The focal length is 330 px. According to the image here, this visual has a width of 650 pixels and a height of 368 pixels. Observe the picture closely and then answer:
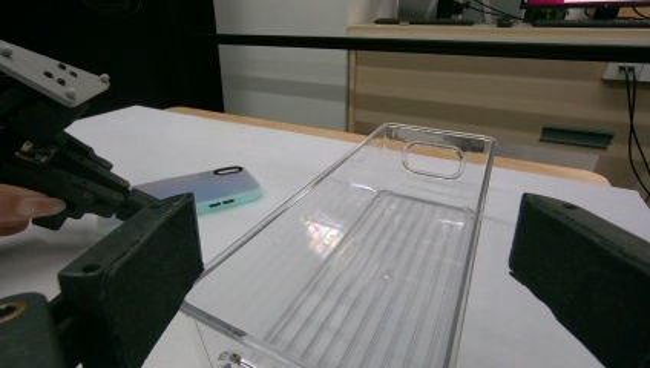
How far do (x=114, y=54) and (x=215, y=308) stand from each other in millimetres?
1558

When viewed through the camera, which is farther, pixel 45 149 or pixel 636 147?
pixel 636 147

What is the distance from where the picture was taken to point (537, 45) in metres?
0.915

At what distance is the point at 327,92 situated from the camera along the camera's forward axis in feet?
5.253

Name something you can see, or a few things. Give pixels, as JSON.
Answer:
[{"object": "clear plastic tray", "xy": [384, 261]}]

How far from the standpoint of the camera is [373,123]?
5.232 ft

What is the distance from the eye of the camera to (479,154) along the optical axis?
0.288 m

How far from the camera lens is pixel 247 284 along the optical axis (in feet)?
0.547

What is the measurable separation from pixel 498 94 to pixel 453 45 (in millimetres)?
411

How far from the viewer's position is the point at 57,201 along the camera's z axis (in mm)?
221

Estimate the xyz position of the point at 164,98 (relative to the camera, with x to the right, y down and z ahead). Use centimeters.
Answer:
(-75.4, -40.0, 157.1)

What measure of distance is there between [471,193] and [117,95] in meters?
1.527

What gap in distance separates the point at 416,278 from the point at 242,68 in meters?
1.745

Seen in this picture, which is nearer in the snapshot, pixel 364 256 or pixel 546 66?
pixel 364 256

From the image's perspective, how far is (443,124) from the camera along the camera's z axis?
1444 mm

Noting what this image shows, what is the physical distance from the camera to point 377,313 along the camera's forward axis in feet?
0.675

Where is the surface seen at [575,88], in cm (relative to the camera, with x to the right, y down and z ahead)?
(88.9, -33.6, 116.7)

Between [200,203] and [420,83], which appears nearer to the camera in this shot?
[200,203]
